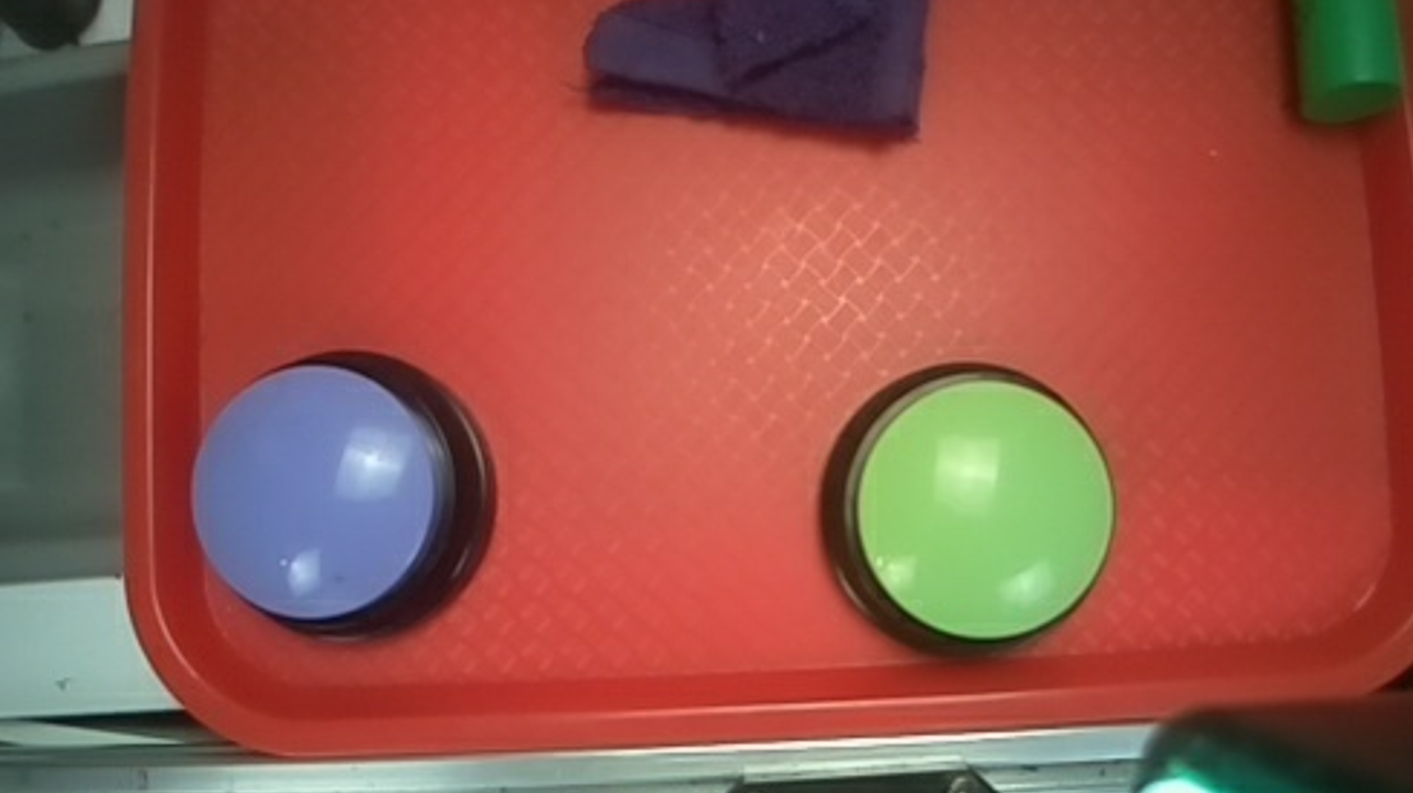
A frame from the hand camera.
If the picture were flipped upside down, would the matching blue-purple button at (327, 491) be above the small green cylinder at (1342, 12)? Yes
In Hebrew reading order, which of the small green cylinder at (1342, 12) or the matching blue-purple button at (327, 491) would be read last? The matching blue-purple button
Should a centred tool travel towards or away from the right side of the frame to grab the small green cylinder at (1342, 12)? Towards
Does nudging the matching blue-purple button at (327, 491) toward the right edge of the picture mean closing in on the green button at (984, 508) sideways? Yes
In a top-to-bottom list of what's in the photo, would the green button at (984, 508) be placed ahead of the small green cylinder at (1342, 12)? No
